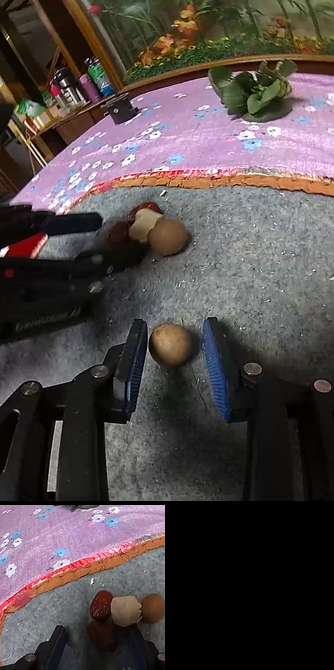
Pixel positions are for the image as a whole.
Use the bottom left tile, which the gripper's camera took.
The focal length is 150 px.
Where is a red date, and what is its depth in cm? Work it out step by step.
Position in the image: (101, 604)
Opposite edges: (90, 603), (110, 607)
Size in the image = √((110 − 90)² + (607 − 603)²) = 20 px
Actual size ≈ 1.7 cm
Distance from the camera = focal length × actual size ÷ size in the image = 150 × 1.7 ÷ 20 = 12.8 cm
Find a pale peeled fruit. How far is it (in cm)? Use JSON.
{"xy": [124, 611], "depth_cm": 11.3}
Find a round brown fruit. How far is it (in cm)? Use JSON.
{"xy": [153, 608], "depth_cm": 11.0}
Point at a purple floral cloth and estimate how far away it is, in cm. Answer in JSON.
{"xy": [55, 535], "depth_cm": 22.1}
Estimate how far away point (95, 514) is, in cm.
23.7
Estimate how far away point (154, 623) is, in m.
0.12
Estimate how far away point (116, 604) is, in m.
0.12
